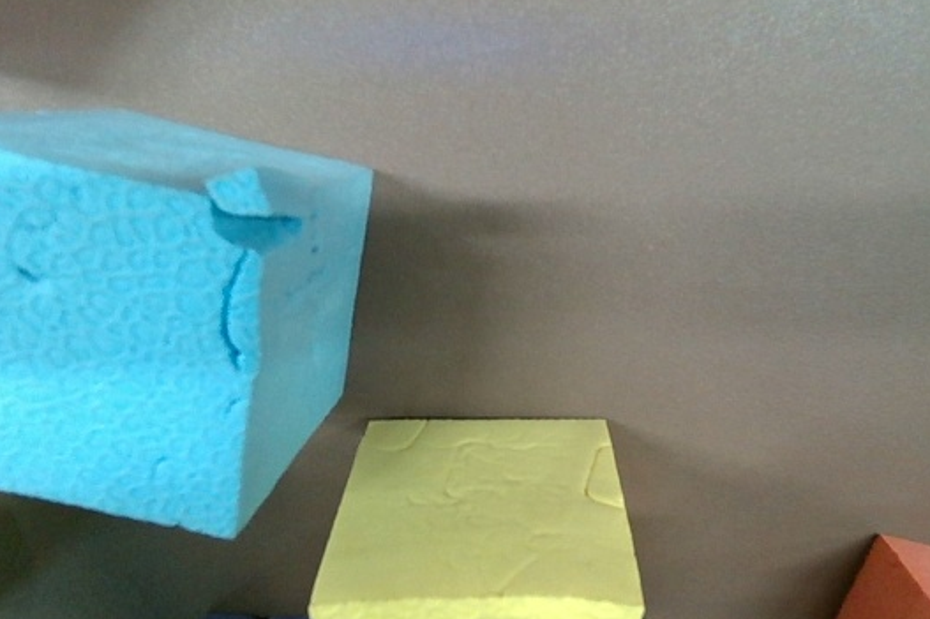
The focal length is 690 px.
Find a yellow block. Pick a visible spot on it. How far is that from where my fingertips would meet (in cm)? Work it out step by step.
Where the fingertips would meet: at (486, 602), depth ≈ 16.4 cm
Yellow block: at (475, 611), depth ≈ 11.7 cm
Forward = object depth − fingertip depth = 11.7 − 16.4 = -4.7 cm
Right of the fingertips ≈ 0.1 cm
Down from the fingertips ≈ -1.5 cm
Total distance = √(forward² + right² + down²) = √((-4.7)² + 0.1² + (-1.5)²) = 4.9 cm
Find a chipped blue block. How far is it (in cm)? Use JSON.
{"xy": [161, 270], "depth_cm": 10.2}
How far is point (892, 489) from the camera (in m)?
0.18
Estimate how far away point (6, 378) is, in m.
0.11
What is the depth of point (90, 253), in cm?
10.1
